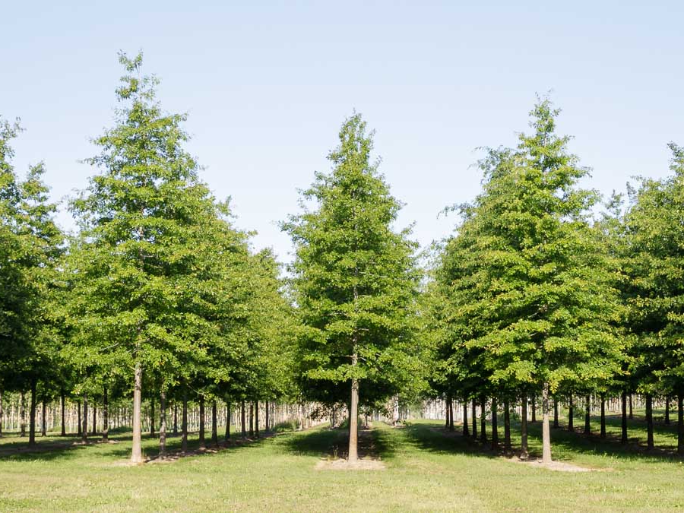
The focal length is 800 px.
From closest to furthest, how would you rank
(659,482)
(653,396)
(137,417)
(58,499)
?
(58,499), (659,482), (137,417), (653,396)

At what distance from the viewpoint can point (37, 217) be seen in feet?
146

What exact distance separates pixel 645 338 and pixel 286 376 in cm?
1899

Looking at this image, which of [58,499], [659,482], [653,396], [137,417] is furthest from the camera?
[653,396]

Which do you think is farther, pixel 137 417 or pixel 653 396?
pixel 653 396

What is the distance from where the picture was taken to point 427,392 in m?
47.2

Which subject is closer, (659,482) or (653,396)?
(659,482)

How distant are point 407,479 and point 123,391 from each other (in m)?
19.3

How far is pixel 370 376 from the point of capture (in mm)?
34992

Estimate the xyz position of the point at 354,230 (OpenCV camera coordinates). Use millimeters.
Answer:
(604, -1105, 34155)

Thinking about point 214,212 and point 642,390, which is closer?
point 642,390

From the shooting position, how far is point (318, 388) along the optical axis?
4031 cm

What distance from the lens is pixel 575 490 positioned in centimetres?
2234

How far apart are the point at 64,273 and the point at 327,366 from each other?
1340cm

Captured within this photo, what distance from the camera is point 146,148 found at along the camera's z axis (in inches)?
1371

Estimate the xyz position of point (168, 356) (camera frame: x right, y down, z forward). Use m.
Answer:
(-6.73, 3.91, 32.22)

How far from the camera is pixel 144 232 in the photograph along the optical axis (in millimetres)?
35092

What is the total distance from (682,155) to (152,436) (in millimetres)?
54966

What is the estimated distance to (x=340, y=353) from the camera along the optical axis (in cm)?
3457

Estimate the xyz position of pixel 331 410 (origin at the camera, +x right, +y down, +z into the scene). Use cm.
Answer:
(-51, 925, 4813)

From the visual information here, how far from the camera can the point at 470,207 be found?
4803 cm

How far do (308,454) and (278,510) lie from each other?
991 inches

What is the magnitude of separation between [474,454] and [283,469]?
49.4 feet
